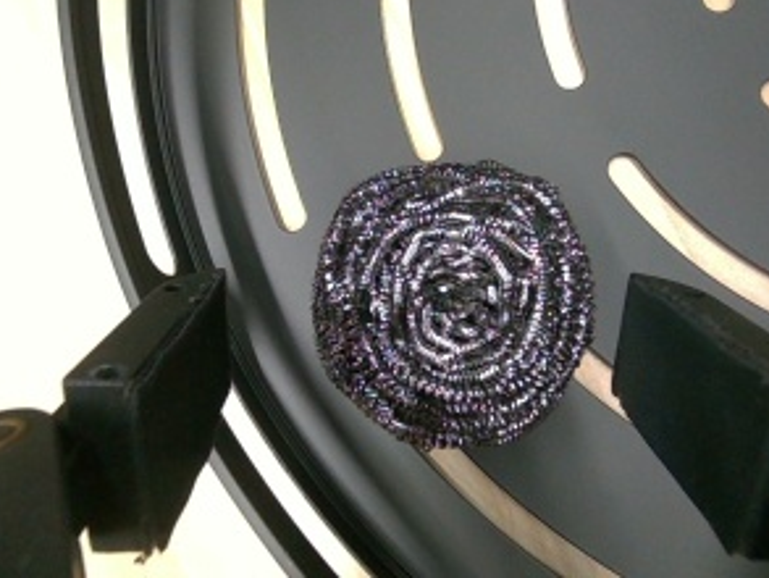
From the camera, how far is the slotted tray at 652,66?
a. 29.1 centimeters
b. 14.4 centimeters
b.
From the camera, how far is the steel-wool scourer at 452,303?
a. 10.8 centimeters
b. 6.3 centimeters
a.
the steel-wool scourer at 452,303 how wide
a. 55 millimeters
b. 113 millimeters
a.
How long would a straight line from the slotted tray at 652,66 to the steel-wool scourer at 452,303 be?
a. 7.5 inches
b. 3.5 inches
b.
